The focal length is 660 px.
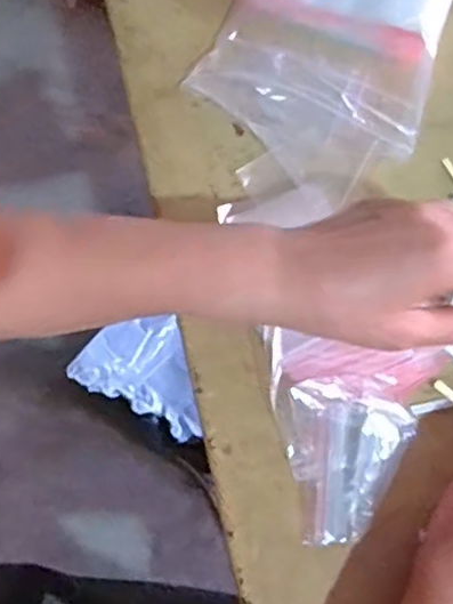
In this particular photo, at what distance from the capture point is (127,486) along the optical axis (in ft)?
3.470

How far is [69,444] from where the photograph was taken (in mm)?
1098

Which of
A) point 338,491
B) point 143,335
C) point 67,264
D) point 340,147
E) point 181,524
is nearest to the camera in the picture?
point 67,264

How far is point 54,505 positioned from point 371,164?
79.6cm

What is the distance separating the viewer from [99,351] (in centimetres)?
108.9

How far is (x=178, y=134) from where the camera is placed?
1.541 feet

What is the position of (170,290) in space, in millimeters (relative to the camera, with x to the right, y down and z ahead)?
(-27, -6, 320)

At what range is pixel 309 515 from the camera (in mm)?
359

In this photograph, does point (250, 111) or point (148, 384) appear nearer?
point (250, 111)

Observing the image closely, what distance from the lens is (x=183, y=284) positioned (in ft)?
1.039

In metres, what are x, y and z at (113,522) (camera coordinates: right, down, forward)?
(-0.171, 0.333, 1.026)

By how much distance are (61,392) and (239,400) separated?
82.5 cm

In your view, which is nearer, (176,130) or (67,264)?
(67,264)

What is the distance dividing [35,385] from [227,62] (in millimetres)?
823

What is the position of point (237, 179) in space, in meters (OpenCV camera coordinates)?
(0.008, -0.084, 0.453)

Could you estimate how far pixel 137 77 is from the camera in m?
0.483

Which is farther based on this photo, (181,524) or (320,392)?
(181,524)

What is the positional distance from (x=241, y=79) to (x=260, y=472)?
26.8 cm

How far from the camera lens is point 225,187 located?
0.452 meters

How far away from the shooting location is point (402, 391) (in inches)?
15.19

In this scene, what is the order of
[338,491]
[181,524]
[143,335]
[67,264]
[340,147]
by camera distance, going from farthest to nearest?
[143,335]
[181,524]
[340,147]
[338,491]
[67,264]

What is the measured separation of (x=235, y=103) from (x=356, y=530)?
0.291m

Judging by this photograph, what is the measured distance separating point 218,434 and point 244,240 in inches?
4.57
